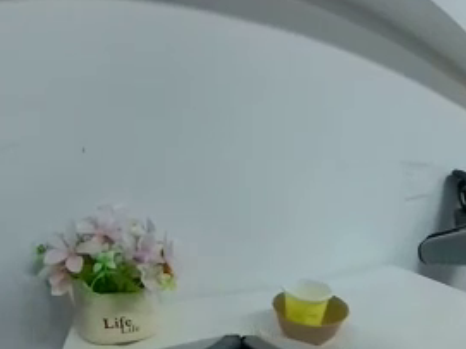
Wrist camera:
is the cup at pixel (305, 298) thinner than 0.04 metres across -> No
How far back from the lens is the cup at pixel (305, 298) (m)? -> The depth at the cup at pixel (305, 298) is 0.365 metres.
